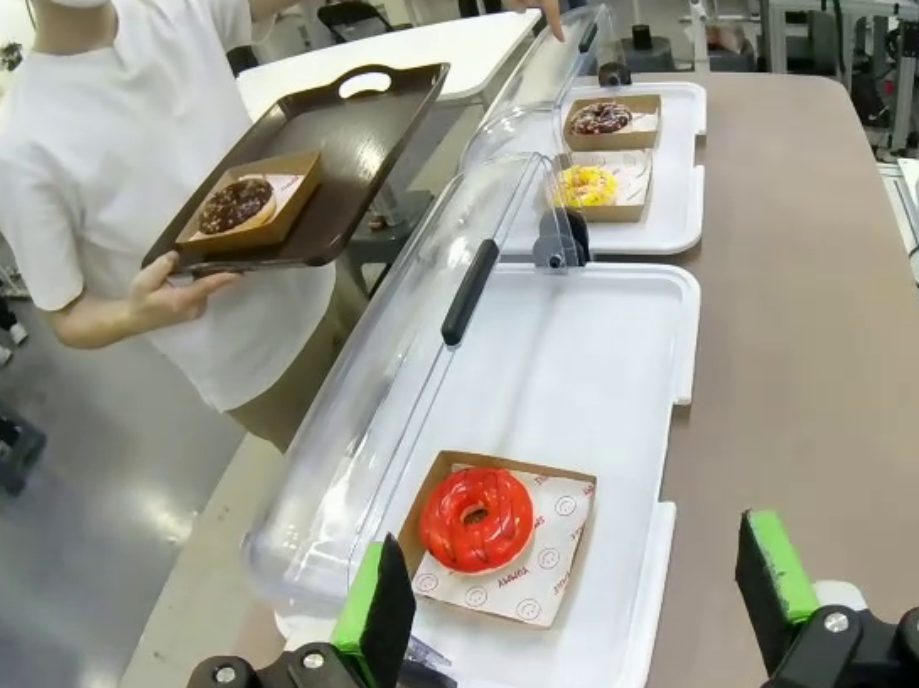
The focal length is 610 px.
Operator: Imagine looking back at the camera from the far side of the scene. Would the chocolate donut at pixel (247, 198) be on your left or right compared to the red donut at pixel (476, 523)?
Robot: right
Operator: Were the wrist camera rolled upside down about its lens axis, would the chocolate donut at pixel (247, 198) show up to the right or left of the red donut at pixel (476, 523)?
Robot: right
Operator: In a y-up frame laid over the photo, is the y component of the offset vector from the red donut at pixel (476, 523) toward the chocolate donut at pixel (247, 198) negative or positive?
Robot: positive
